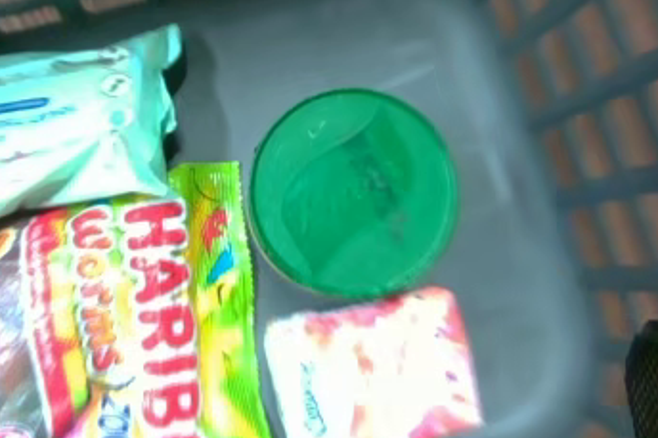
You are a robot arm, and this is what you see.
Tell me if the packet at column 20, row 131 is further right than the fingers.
no
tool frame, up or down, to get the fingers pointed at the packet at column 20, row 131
down
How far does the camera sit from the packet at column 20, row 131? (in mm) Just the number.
234
